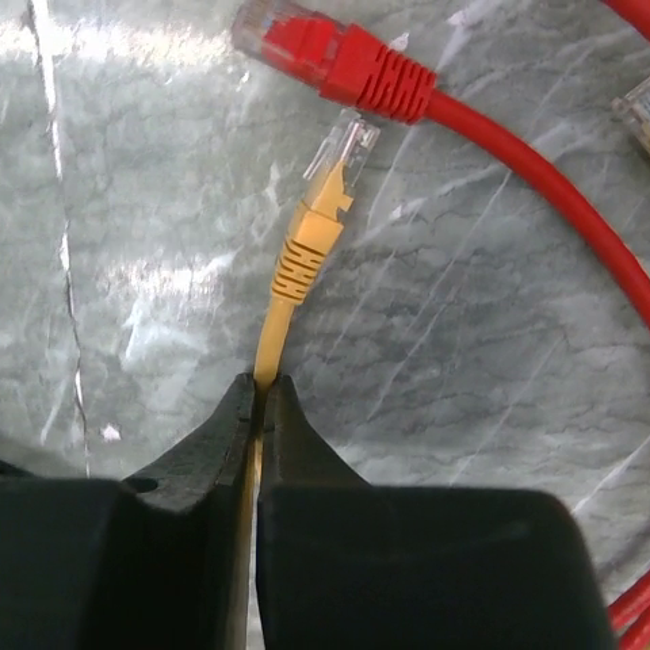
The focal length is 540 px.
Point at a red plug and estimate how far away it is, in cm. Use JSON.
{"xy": [355, 71], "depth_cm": 10.7}
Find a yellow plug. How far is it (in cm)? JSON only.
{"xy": [316, 229], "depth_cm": 12.0}
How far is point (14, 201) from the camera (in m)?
0.13
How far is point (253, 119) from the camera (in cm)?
12.3
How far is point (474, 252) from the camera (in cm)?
13.3
